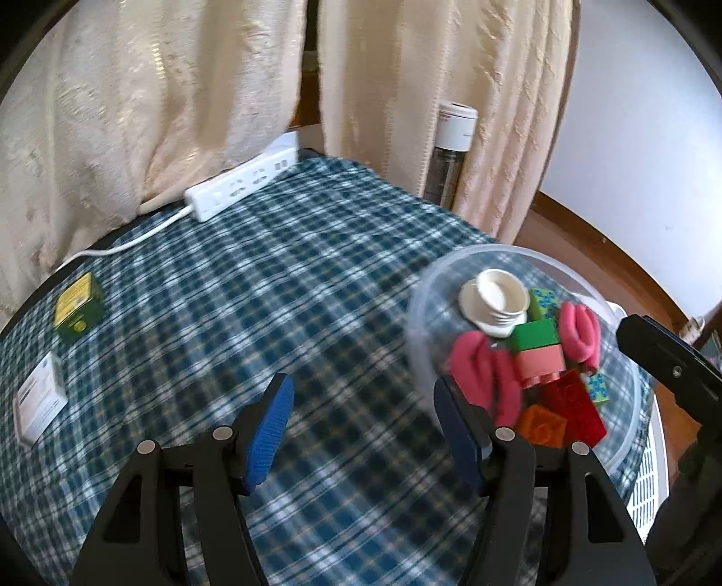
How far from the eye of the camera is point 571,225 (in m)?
1.862

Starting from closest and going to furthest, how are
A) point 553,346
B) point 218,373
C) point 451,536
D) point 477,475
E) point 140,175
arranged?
point 477,475 → point 451,536 → point 553,346 → point 218,373 → point 140,175

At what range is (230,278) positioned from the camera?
0.241 meters

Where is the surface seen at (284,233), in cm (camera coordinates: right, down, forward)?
(-8.6, -7.9, 28.9)

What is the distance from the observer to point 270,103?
263 millimetres

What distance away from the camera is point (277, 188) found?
1.196 ft

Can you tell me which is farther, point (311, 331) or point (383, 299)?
point (383, 299)

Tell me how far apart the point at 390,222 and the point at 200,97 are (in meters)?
0.343

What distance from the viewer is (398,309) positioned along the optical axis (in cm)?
22.7

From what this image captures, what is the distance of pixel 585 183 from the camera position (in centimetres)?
157.1

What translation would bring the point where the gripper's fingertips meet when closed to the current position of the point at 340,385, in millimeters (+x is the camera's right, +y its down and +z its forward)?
(-14, 19, 51)

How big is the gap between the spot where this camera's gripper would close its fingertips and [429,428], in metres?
0.069

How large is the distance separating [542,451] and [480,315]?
15.7 cm

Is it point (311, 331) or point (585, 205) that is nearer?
point (311, 331)

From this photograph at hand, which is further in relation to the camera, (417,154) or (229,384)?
(417,154)

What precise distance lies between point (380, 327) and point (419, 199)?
0.730 ft

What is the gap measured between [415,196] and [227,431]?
0.360m

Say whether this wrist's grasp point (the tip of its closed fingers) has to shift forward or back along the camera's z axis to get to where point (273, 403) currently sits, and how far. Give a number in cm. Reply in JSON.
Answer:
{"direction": "back", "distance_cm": 3.8}

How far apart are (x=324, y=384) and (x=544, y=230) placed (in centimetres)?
228.7

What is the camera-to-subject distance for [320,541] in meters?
0.114

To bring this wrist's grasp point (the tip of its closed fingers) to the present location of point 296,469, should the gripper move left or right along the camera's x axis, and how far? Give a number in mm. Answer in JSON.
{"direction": "left", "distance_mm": 40}

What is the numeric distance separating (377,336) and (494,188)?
111.8 cm

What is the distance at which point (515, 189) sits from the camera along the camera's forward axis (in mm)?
1112

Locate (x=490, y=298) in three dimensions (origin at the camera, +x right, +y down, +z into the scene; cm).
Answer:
(10.4, -0.6, 20.9)

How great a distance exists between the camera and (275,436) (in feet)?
0.294

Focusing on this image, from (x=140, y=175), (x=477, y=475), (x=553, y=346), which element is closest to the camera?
(x=477, y=475)

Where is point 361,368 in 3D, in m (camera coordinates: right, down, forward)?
(-0.001, 0.044, 0.189)
